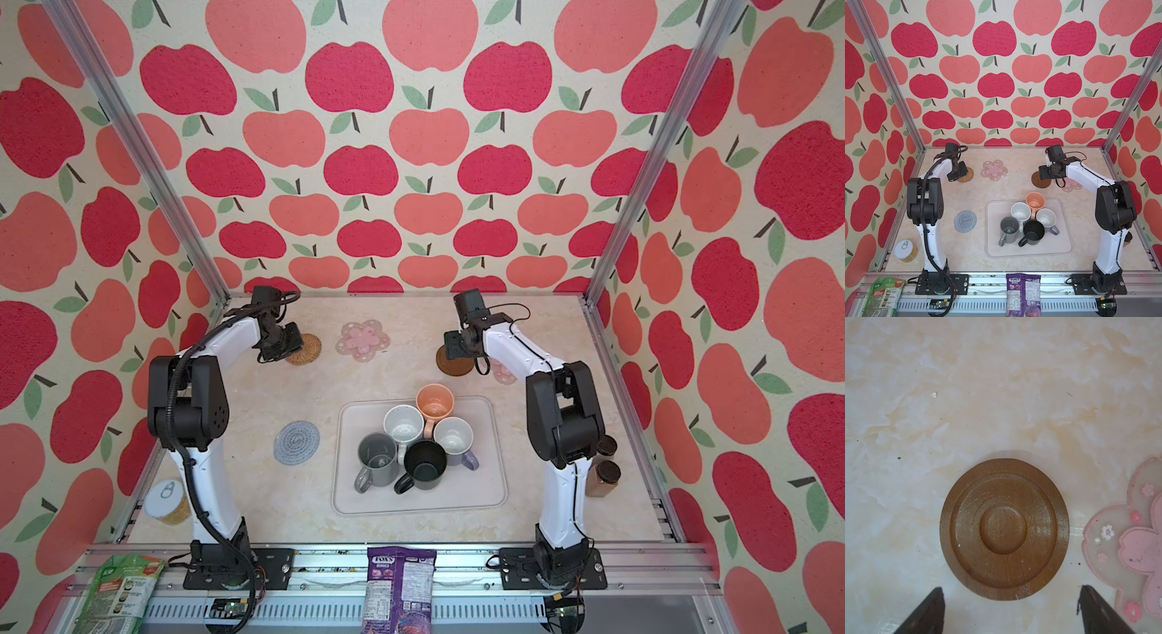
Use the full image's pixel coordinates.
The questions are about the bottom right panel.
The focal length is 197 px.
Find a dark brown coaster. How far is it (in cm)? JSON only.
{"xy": [1003, 527], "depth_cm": 16.7}
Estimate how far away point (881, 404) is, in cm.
18.5
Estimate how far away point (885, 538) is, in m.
0.176
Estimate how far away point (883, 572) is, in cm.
17.4
